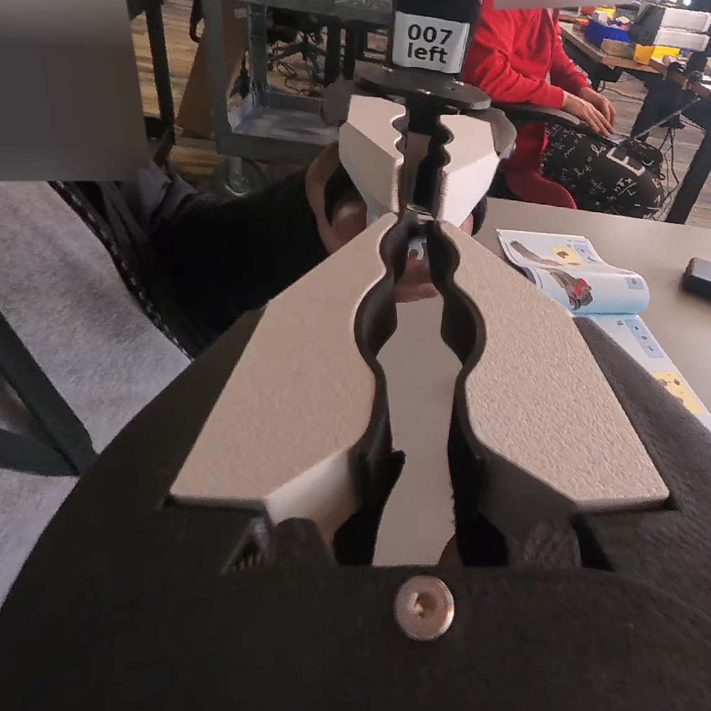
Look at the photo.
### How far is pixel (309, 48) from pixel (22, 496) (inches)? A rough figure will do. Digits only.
170

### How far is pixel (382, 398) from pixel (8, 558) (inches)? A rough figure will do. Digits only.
10

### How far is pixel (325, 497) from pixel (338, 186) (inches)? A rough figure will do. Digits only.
7

